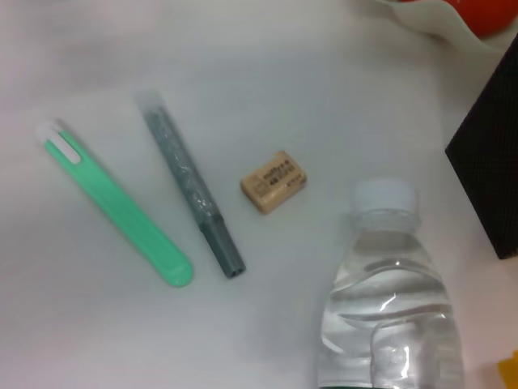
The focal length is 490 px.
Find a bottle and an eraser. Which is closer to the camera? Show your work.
Bottle: at (391, 336), depth ≈ 19.5 cm
Eraser: at (276, 181), depth ≈ 26.7 cm
Comparison: 19.5 < 26.7
Answer: bottle
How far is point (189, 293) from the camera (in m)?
0.25
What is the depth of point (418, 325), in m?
0.20
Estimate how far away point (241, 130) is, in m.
0.29
